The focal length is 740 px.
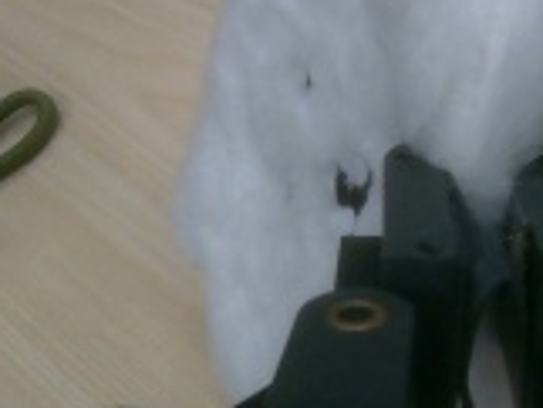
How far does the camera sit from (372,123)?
0.362 ft

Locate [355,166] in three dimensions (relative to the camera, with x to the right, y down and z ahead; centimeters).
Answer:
(1.4, -0.6, 11.9)

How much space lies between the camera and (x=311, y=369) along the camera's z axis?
0.065 metres

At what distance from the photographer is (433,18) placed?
9.0 cm

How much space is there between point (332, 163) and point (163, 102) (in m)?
0.195

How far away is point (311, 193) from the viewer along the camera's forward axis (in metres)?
0.141

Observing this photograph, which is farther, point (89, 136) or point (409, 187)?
point (89, 136)

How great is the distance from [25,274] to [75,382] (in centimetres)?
5.1

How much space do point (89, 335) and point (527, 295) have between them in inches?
8.69

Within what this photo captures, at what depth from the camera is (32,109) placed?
13.18 inches

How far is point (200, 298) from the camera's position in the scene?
0.268 m

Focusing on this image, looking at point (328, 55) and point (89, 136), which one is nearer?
point (328, 55)

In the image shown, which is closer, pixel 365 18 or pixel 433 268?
pixel 433 268

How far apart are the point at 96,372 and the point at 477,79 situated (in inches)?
8.35

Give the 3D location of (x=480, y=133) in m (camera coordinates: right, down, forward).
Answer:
(0.027, -0.009, 0.091)

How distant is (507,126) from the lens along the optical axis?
0.298 feet

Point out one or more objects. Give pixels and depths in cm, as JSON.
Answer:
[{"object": "fluffy plush toy", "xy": [413, 28], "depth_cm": 9.3}]

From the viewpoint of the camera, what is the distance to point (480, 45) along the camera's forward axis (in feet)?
0.287
